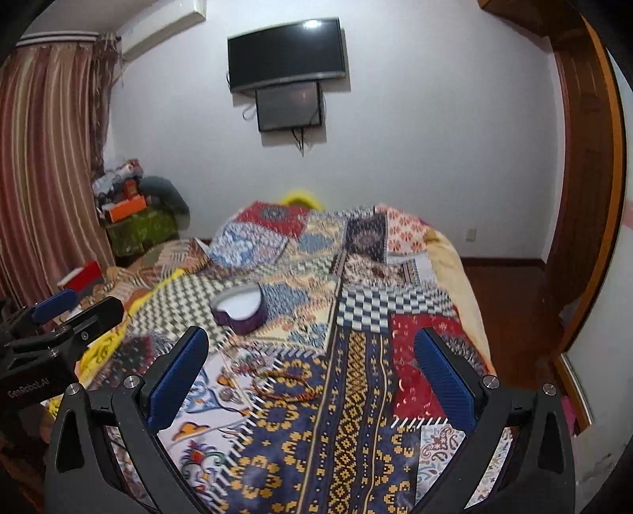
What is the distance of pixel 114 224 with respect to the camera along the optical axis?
1358 millimetres

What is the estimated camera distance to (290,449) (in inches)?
6.53

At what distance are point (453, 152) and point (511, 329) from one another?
117.5cm

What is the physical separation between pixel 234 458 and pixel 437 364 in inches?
7.31

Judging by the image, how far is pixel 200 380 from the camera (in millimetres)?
258

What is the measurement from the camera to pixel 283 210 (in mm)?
924

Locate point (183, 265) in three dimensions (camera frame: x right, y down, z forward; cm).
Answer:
(-59.7, 1.9, 106.7)

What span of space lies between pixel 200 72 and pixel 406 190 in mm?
1692

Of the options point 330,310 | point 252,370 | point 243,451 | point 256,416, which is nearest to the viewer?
point 243,451

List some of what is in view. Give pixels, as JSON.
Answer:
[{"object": "reddish beaded bracelet", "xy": [282, 386]}]

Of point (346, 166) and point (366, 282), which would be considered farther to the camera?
point (346, 166)

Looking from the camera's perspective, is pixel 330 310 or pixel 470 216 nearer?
pixel 330 310

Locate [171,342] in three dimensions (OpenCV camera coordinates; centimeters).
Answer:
(-23.1, 13.7, 35.1)

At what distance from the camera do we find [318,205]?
1.610 meters

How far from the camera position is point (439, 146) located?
4.163 ft

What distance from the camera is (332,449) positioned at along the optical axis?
0.176m

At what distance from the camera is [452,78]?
3.341 feet

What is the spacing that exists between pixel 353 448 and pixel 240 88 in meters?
1.724
